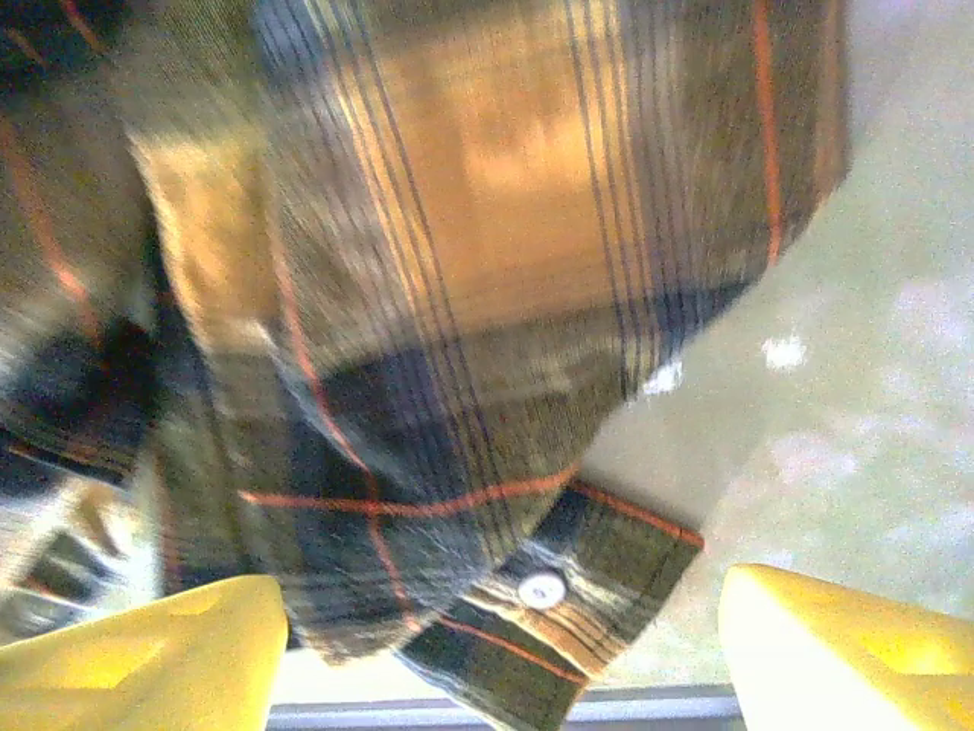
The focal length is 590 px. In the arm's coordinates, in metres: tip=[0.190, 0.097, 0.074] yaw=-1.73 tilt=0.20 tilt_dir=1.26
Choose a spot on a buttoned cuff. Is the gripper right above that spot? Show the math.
Buttoned cuff: pixel (563, 594)
Spot straight below the gripper: (541, 441)
Offset right in the image ≈ 0.004 m
Offset up in the image ≈ -0.059 m
Image right, in the arm's axes = (cos(yaw), sin(yaw)) = (cos(-1.73), sin(-1.73)) = (-0.159, -0.987)
Image up, in the arm's axes = (-sin(yaw), cos(yaw)) = (0.987, -0.159)
Move = offset right × image right + offset up × image up = 0.004 × (-0.159, -0.987) + (-0.059) × (0.987, -0.159) = (-0.059, 0.005) m
New position = tip + move = (0.190, 0.097) + (-0.059, 0.005) = (0.131, 0.102) m
Distance to move = √((-0.059)² + 0.005²) = 0.059 m
Lined up (within 0.02 m)? 0.059 ≥ 0.02, so no
